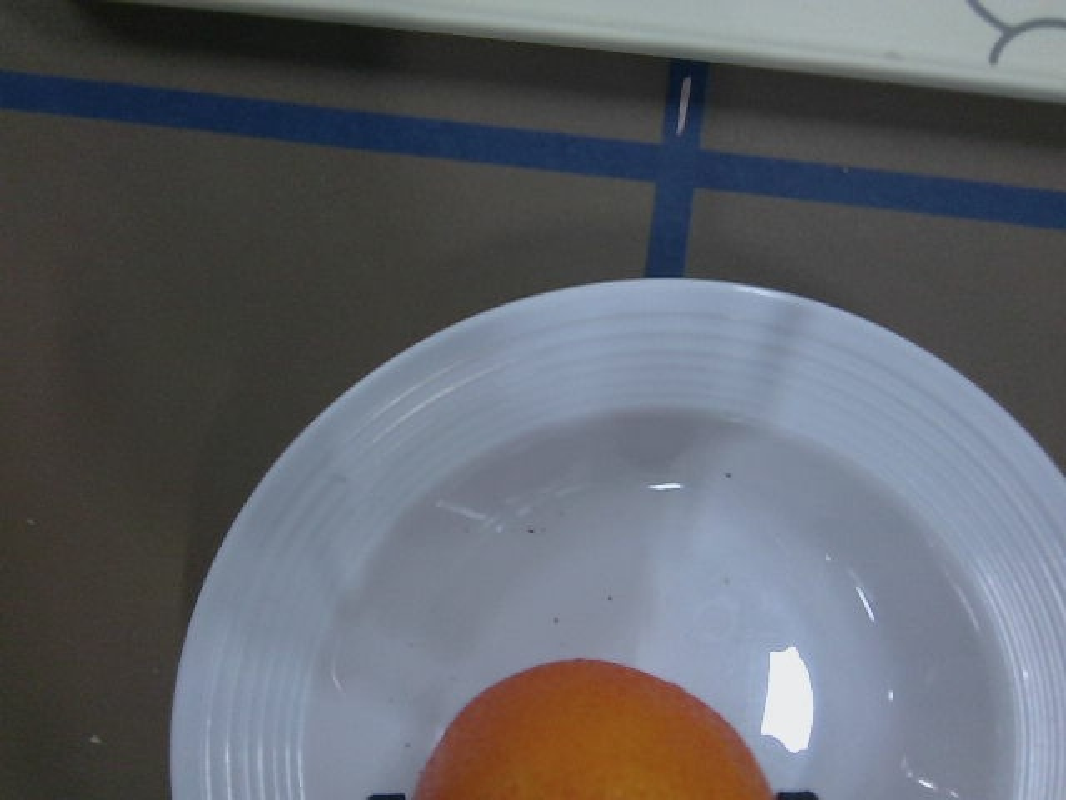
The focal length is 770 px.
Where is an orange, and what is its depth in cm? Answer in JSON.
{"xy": [578, 729], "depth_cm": 13.7}
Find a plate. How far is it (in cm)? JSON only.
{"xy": [727, 490], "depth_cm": 19.3}
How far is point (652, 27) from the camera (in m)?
0.20
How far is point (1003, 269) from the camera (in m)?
0.20
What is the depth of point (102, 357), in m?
0.21
